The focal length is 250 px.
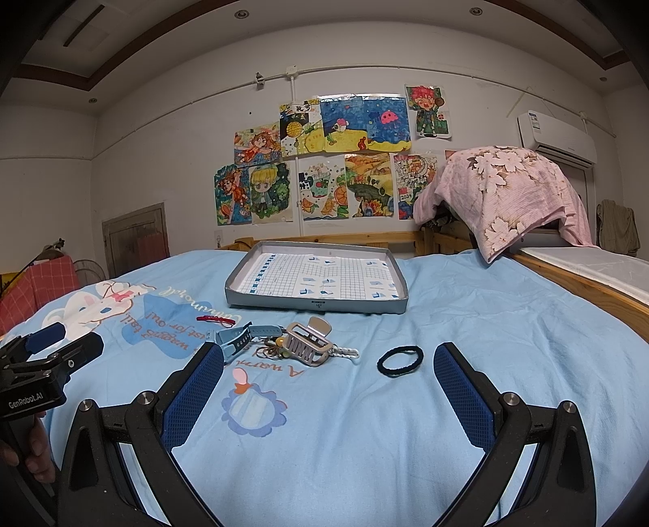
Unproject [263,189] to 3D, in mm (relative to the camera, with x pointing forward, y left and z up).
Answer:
(1392, 375, 500)

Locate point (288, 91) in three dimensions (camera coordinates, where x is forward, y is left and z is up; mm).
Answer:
(1222, 236, 1120)

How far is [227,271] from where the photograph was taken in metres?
0.562

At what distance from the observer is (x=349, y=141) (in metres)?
1.269

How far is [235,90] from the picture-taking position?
4.074ft

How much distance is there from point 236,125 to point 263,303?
1.389 meters

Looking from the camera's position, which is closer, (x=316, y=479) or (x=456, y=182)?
(x=316, y=479)

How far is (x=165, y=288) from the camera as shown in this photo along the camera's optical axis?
1.478 ft

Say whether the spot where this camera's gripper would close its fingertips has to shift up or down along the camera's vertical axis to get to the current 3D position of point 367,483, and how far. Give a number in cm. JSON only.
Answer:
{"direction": "down", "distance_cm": 10.9}

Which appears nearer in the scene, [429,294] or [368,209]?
[429,294]

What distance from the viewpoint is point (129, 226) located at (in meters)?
1.580

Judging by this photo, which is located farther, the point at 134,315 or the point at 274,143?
the point at 274,143

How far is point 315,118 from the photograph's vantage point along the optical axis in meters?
1.255

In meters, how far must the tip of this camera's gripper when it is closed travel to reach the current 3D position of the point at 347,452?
0.106

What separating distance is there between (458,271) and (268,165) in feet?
4.028

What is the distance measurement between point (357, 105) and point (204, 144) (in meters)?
1.011

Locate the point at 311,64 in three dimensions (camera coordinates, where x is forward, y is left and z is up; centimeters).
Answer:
(115.5, 9.6, 131.6)

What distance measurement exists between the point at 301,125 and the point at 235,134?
0.431 m

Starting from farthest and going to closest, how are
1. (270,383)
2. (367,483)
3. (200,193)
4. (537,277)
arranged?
(200,193) → (537,277) → (270,383) → (367,483)

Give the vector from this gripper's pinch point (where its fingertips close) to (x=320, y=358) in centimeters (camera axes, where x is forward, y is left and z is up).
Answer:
(17.5, 0.9, -7.0)

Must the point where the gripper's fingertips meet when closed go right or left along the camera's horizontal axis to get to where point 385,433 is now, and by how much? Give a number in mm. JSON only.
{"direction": "right", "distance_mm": 47}

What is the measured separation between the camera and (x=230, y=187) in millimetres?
1410

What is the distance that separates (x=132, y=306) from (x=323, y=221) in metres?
1.158

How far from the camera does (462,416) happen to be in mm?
72

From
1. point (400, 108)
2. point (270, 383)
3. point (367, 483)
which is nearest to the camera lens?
point (367, 483)

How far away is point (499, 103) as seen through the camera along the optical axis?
1056mm

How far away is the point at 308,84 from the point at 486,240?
4.475 feet
